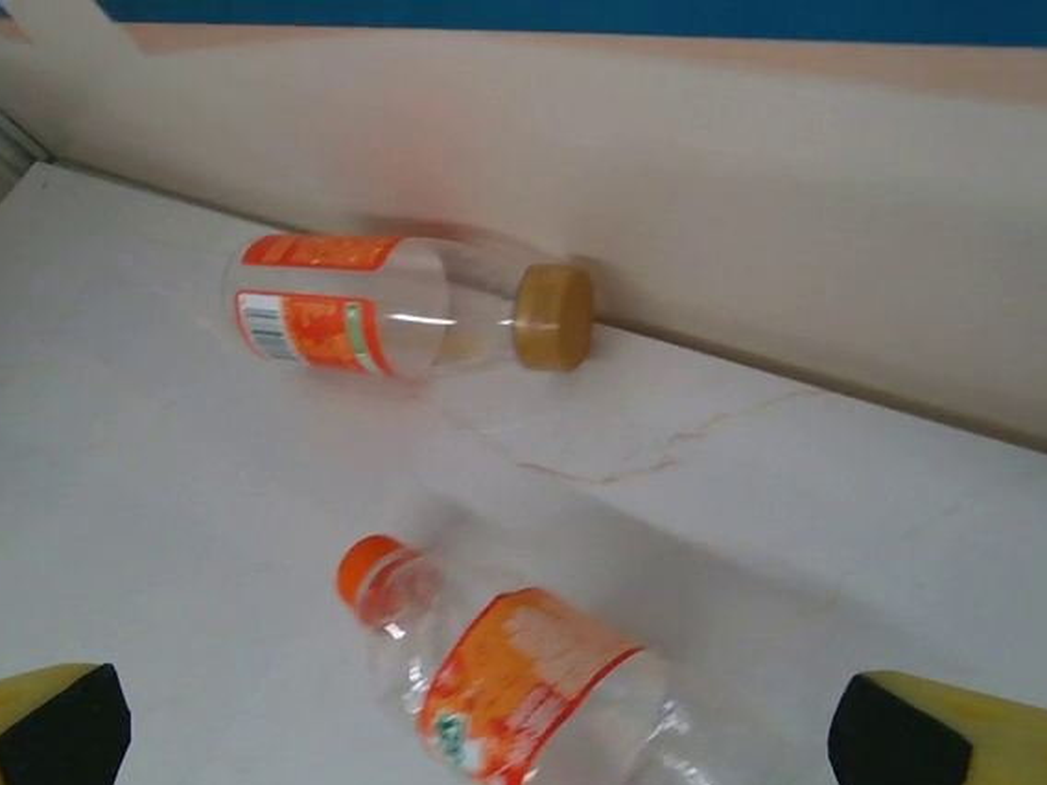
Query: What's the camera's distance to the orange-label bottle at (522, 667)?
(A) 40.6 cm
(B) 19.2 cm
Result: (B) 19.2 cm
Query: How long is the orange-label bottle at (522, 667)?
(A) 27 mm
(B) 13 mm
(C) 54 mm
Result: (C) 54 mm
